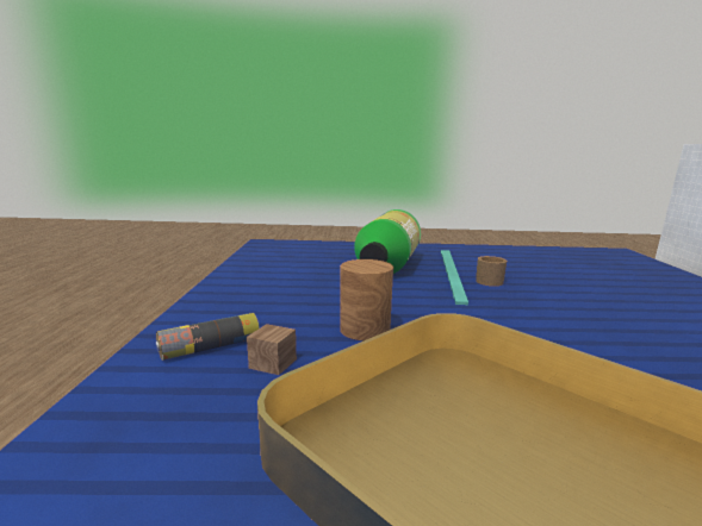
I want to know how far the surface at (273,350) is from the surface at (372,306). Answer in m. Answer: Around 0.09 meters
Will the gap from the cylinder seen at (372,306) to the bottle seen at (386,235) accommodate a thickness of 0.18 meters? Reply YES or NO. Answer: NO
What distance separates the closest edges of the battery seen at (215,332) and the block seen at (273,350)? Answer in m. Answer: Around 0.02 meters
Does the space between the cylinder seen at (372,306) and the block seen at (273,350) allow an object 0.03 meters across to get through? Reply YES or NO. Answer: YES
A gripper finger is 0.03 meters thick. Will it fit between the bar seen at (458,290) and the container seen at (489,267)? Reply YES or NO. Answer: NO
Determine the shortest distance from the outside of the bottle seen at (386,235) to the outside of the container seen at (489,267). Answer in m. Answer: Around 0.08 meters
